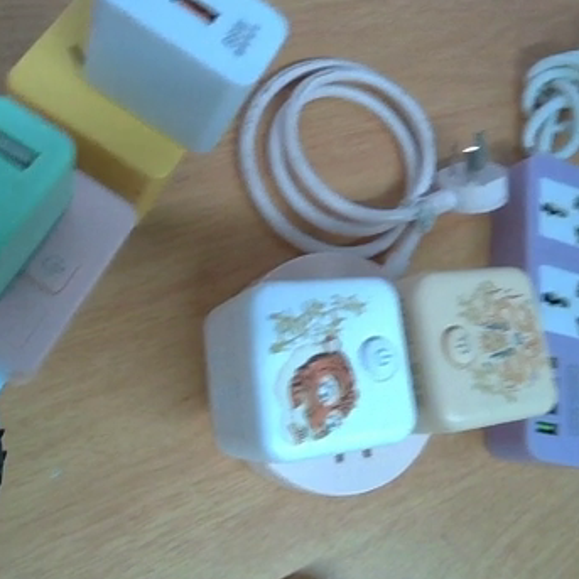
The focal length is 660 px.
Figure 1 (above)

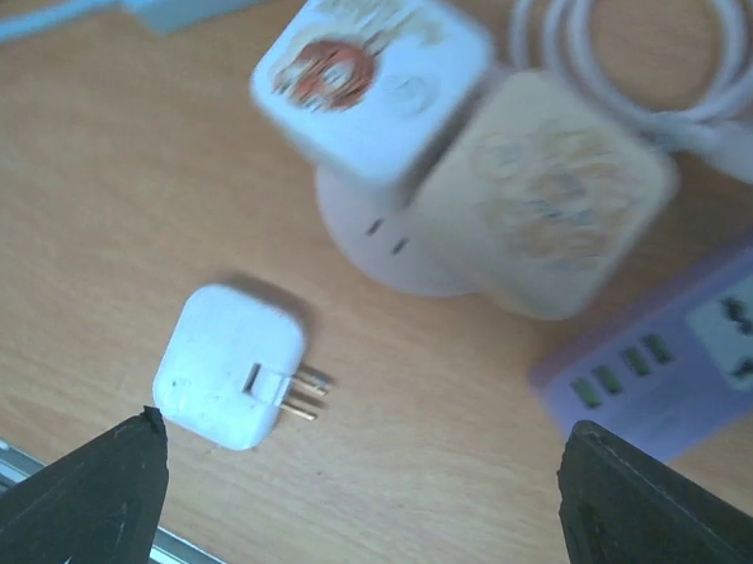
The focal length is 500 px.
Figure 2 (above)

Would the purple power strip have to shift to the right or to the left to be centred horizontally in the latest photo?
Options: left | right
left

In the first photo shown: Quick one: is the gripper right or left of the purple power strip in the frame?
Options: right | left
left

